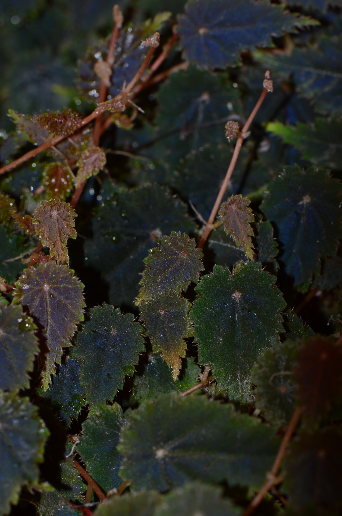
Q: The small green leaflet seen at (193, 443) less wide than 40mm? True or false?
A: True.
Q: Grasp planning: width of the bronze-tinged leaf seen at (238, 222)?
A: 9mm.
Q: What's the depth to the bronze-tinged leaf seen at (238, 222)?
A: 156mm.
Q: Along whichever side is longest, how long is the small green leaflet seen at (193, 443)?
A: 38mm.
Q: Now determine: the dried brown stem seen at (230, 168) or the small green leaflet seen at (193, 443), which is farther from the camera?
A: The dried brown stem.
